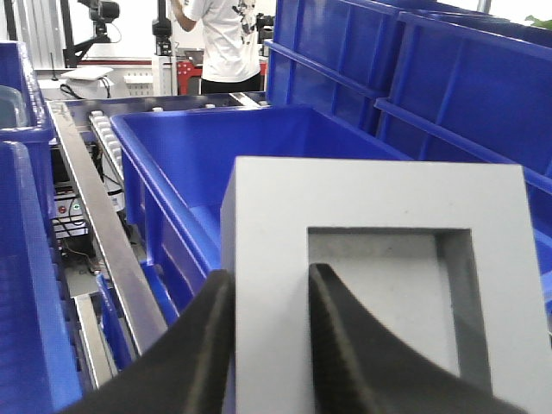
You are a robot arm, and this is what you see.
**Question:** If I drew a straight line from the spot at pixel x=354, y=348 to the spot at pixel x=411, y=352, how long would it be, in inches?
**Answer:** My estimate is 0.4 inches.

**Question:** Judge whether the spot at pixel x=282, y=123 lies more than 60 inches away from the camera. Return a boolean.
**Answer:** False

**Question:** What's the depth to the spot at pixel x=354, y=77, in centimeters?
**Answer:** Somewhere near 91.7 centimeters.

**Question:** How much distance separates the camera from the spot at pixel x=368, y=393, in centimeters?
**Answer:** I'd estimate 6.2 centimeters.

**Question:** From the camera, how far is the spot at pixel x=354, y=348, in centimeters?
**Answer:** Maybe 7.7 centimeters.

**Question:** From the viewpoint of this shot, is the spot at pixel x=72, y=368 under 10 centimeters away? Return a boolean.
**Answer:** False

